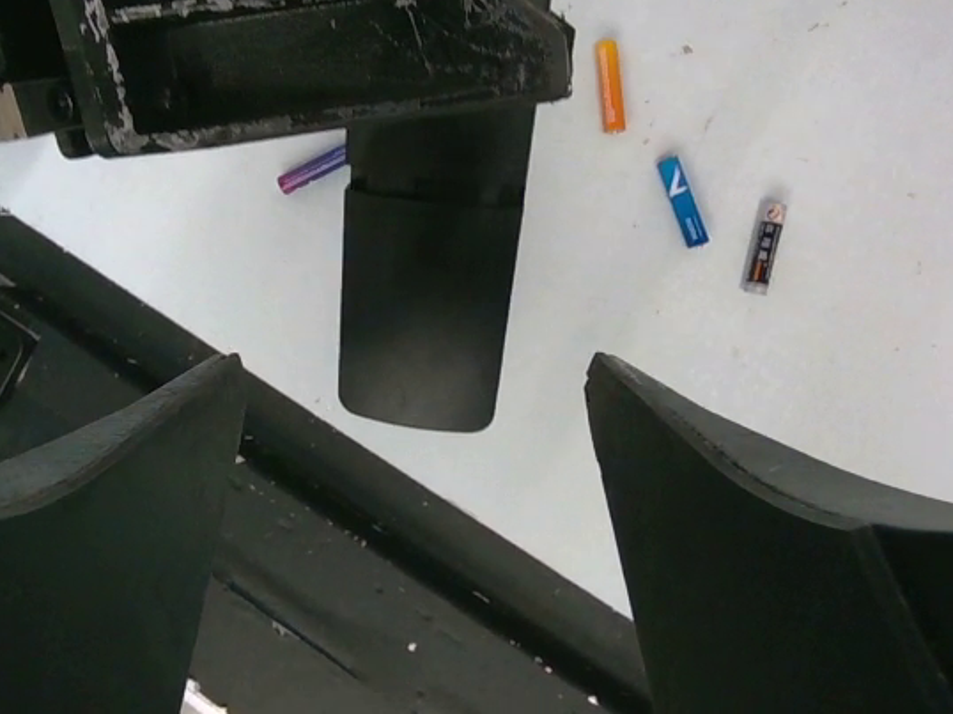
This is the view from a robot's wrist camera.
To grasp the blue battery at pixel (672,174), the jaws have to slide right.
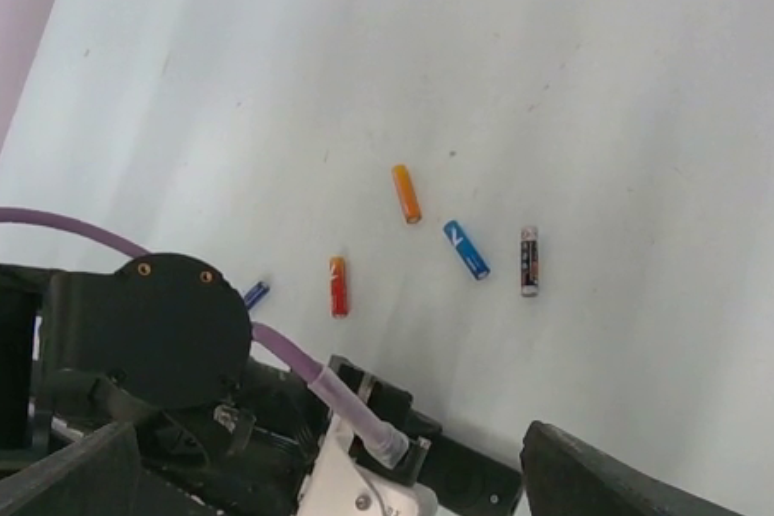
To grasp the orange battery at pixel (407,199), the jaws have to slide right.
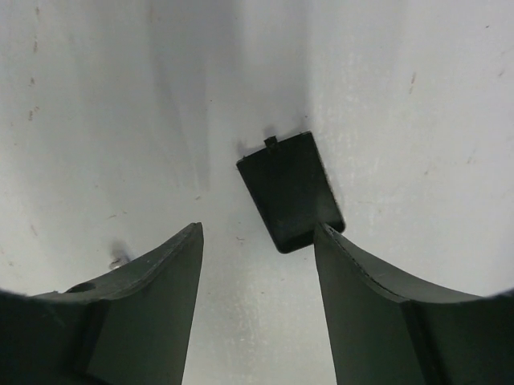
To grasp the black plastic cover plate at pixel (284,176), the jaws have to slide right.
